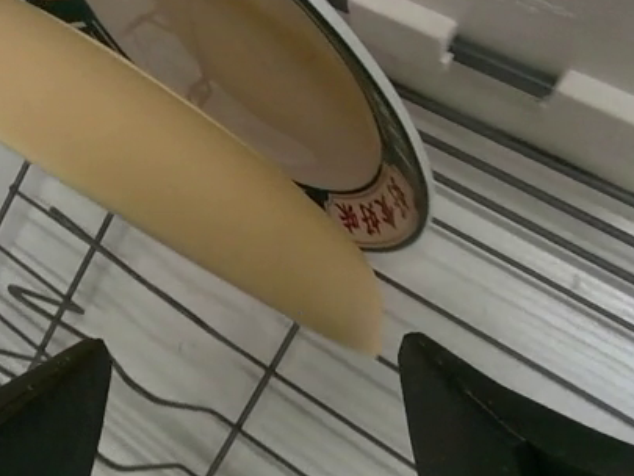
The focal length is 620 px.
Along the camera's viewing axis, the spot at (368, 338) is 15.8 cm out.
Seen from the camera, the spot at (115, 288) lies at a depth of 31.5 cm.
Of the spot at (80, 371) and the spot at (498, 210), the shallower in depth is the spot at (80, 371).
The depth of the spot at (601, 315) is 25.5 cm.
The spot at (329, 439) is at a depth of 27.8 cm.
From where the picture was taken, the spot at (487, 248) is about 26.7 cm away.
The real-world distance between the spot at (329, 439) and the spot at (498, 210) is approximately 12.5 cm.
